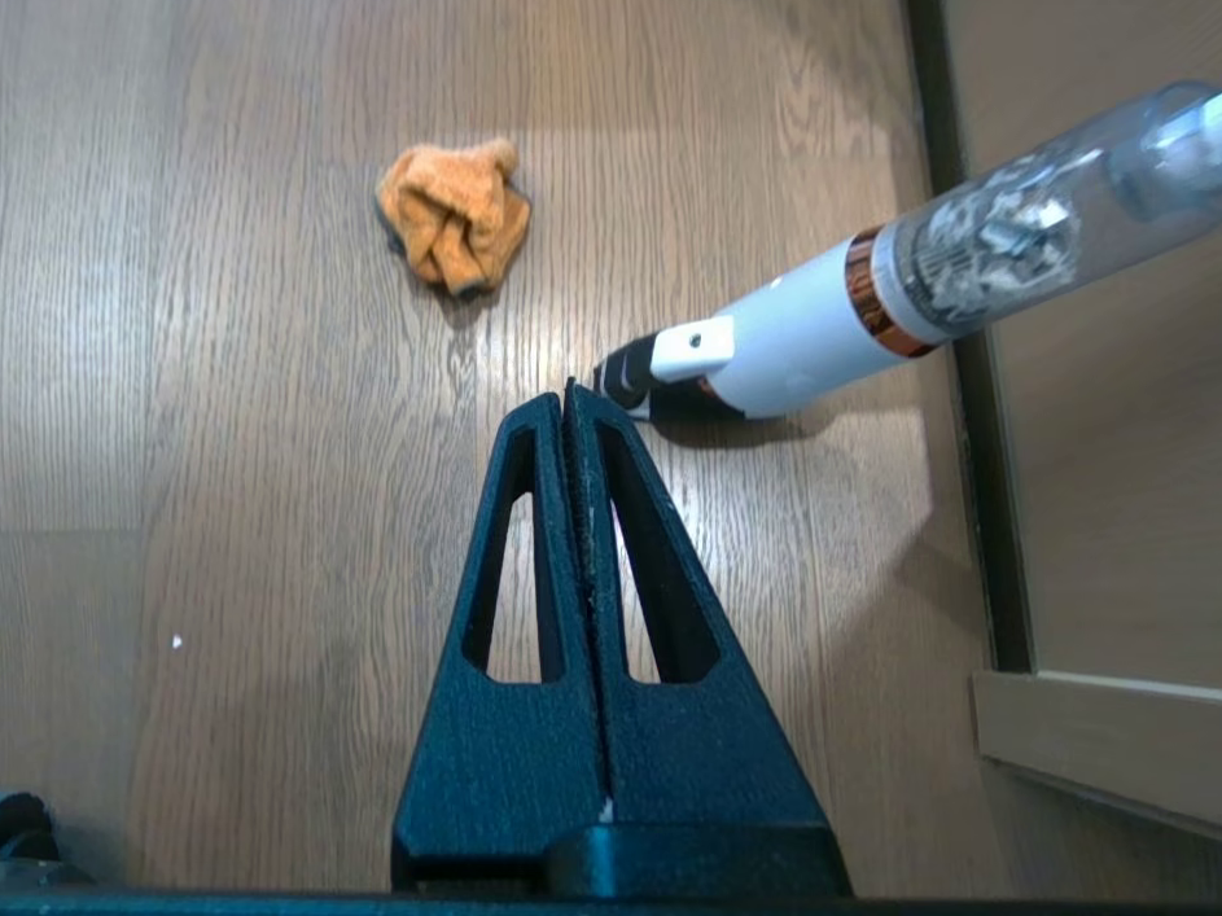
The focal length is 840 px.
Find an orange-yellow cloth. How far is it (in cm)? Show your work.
Pixel: (450, 205)
Edges: (440, 148), (474, 288)
Size in the image = sqrt((474 - 440)**2 + (288 - 148)**2) = 144 px
Real size ~ 10.3 cm
Distance from the camera = focal length * real size / size in the image = 840 * 10.3 / 144 = 60.1 cm
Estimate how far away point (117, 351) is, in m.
0.652
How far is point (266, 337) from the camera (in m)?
0.656
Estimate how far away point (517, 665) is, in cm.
59.1
